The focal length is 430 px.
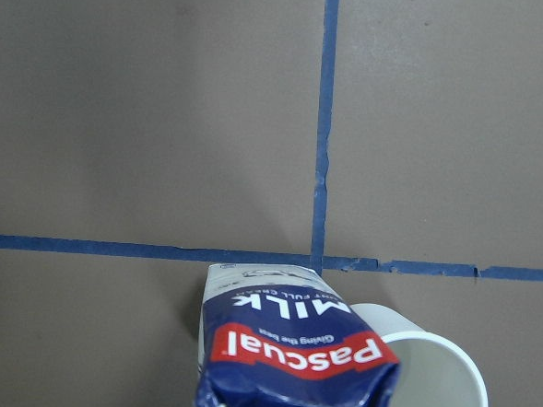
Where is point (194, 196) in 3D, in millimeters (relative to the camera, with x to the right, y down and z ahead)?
(-57, -5, 312)

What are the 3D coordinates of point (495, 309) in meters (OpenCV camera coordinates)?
(0.176, 0.084, 0.337)

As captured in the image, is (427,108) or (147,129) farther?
(427,108)

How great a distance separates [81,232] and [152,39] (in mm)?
148

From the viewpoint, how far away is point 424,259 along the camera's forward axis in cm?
33.1

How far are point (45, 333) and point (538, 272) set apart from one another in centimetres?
37.7

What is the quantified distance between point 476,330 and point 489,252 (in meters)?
0.062

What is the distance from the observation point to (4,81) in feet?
0.983

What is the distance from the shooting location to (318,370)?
149mm

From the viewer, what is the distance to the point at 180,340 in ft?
1.021

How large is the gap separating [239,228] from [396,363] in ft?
0.604

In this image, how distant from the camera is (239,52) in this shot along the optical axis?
31.5cm

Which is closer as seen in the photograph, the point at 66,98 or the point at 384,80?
the point at 66,98

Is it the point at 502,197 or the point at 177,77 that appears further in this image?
the point at 502,197

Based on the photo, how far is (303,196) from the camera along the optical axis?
320mm

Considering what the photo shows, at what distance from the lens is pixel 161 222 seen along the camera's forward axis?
0.310 meters

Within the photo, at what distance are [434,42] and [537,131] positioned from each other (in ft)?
0.350

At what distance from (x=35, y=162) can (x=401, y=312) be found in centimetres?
29.1

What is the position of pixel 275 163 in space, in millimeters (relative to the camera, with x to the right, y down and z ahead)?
(3, -30, 318)

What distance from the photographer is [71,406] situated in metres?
0.304

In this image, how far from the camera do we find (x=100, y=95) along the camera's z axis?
306mm
